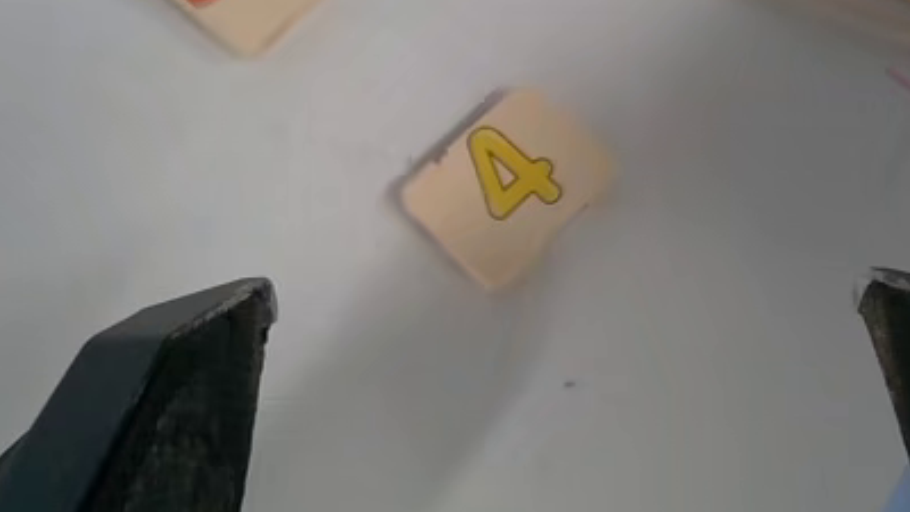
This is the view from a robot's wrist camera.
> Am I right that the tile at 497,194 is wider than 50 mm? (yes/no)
No.
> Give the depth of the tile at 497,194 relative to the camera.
The z-distance from the camera to the tile at 497,194 is 6.8 in.
